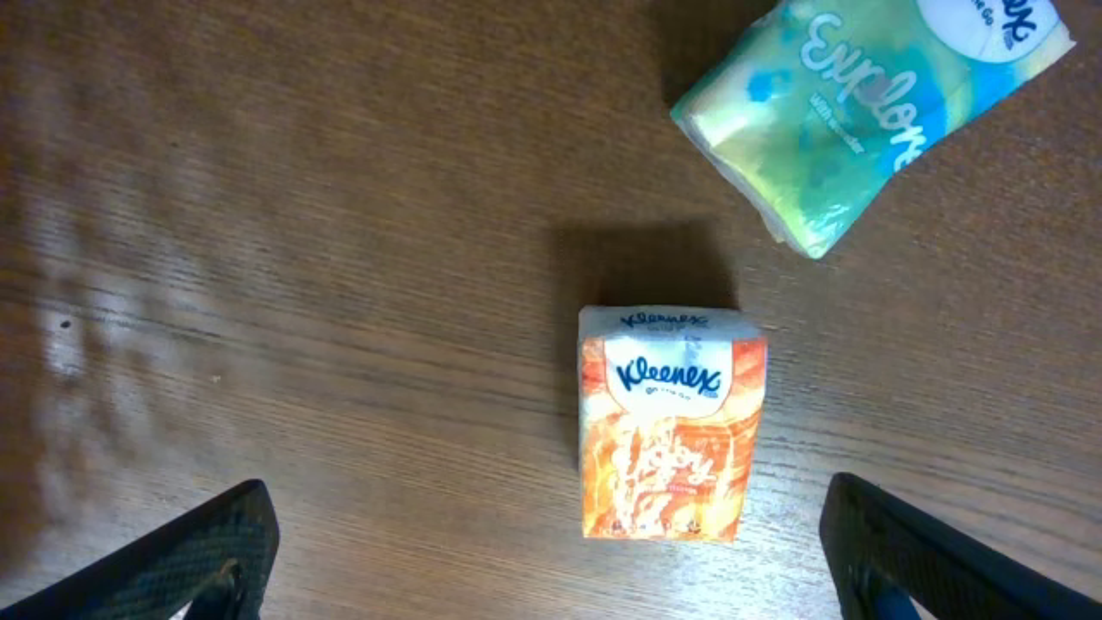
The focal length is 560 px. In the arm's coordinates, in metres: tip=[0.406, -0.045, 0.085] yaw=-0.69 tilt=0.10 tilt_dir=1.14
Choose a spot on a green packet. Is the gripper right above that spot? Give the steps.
Green packet: at (851, 80)
Going straight down, the gripper lands at: (558, 315)
Error right in the picture: about 0.067 m
Error up in the picture: about 0.071 m
Picture right, in the arm's axes = (cos(yaw), sin(yaw)) = (cos(-0.69), sin(-0.69)) = (0.771, -0.637)
Picture up, in the arm's axes = (-sin(yaw), cos(yaw)) = (0.637, 0.771)
Move = error right * picture right + error up * picture up = 0.067 * (0.771, -0.637) + 0.071 * (0.637, 0.771) = (0.097, 0.012) m
Target = tip + move = (0.406, -0.045) + (0.097, 0.012) = (0.503, -0.033) m
Distance to move = sqrt(0.097^2 + 0.012^2) = 0.098 m
Lined up (within 0.02 m)? 0.098 >= 0.02, so no
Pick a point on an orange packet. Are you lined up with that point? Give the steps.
Orange packet: at (672, 359)
Going straight down, the gripper lands at: (558, 315)
Error right in the picture: about 0.033 m
Error up in the picture: about -0.002 m
Picture right, in the arm's axes = (cos(yaw), sin(yaw)) = (cos(-0.69), sin(-0.69)) = (0.771, -0.637)
Picture up, in the arm's axes = (-sin(yaw), cos(yaw)) = (0.637, 0.771)
Move = error right * picture right + error up * picture up = 0.033 * (0.771, -0.637) + (-0.002) * (0.637, 0.771) = (0.024, -0.023) m
Target = tip + move = (0.406, -0.045) + (0.024, -0.023) = (0.430, -0.068) m
Distance to move = sqrt(0.024^2 + (-0.023)^2) = 0.033 m
Lined up (within 0.02 m)? 0.033 >= 0.02, so no
